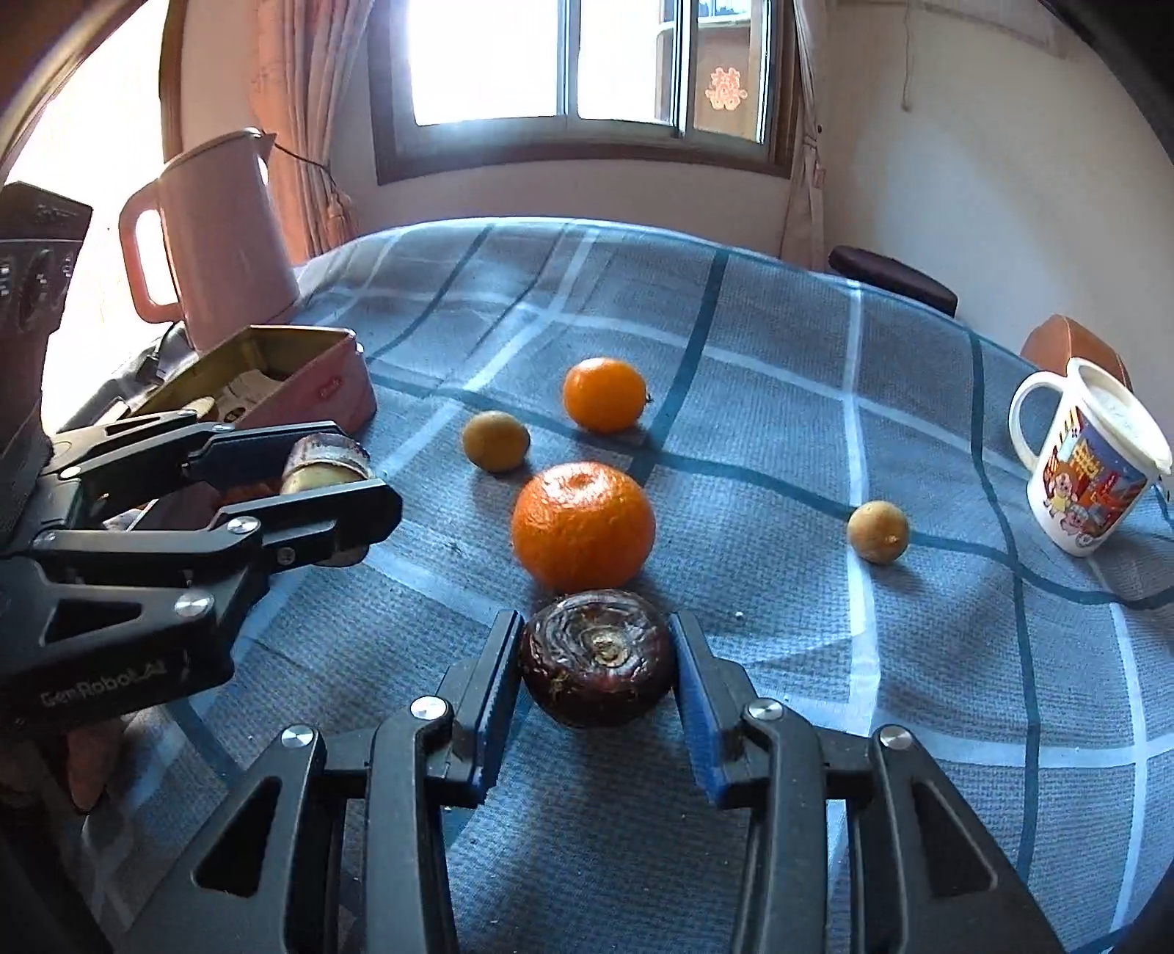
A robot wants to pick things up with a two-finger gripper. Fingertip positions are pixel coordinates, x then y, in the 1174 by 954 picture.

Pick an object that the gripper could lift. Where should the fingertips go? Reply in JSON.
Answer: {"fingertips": [[437, 461], [557, 443]]}

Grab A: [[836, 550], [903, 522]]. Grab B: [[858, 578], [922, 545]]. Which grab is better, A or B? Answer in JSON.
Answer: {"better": "A", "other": "slips"}

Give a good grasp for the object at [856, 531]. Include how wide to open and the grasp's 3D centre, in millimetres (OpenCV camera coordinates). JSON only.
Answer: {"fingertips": [[829, 508], [921, 572]], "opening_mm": 50, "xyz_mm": [118, 14, 160]}

